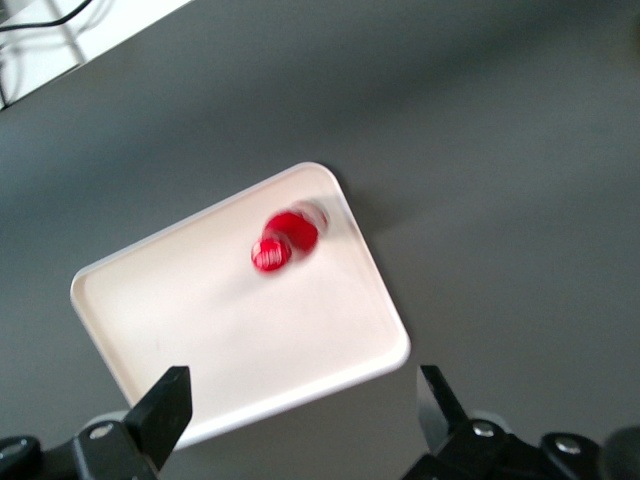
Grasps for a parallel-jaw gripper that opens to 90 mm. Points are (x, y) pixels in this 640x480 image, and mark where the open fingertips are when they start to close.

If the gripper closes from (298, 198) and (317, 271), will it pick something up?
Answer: No

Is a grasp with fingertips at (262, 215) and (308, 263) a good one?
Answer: Yes

